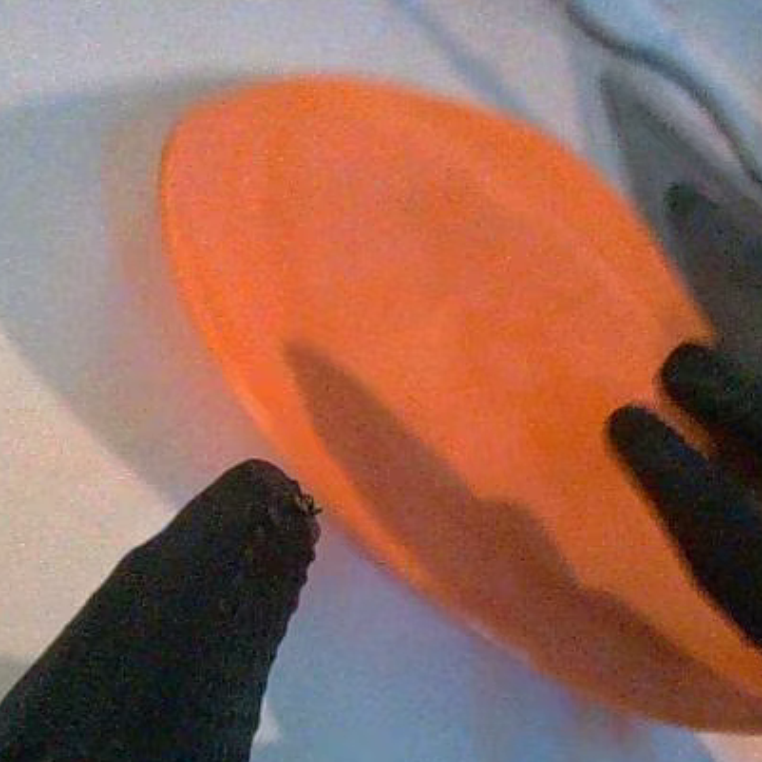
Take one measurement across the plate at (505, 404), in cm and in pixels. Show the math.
True size ≈ 21.1 cm
Edges: (279, 83), (736, 732)
Size in the image = √((736 − 279)² + (732 − 83)²) = 794 px
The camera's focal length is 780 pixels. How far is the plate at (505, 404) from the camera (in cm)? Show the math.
Distance from the camera = focal length × true size ÷ size in the image = 780 × 21.1 ÷ 794 = 20.7 cm
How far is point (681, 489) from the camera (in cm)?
16.6
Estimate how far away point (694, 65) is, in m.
0.555
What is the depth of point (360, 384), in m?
0.183
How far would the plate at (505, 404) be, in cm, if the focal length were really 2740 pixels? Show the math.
Distance from the camera = focal length × true size ÷ size in the image = 2740 × 21.1 ÷ 794 = 72.8 cm
